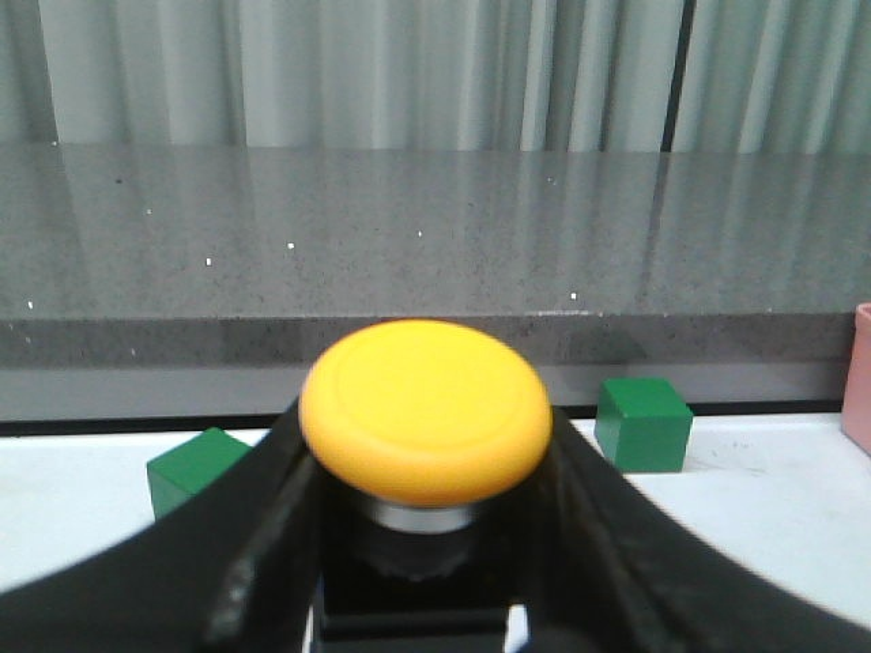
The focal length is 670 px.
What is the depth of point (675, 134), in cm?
110.2
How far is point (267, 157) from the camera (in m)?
0.959
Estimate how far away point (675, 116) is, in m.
1.092
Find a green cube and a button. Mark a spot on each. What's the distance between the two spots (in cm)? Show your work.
Green cube: pixel (643, 418), depth ≈ 44.6 cm
Button: pixel (425, 414), depth ≈ 9.9 cm
Gap in the image plane ≈ 15.3 cm
Depth gap = 44.6 - 9.9 = 34.7 cm
Straight-line distance = √(gap in the image plane² + depth gap²) = √(15.3² + 34.7²) = 37.9 cm
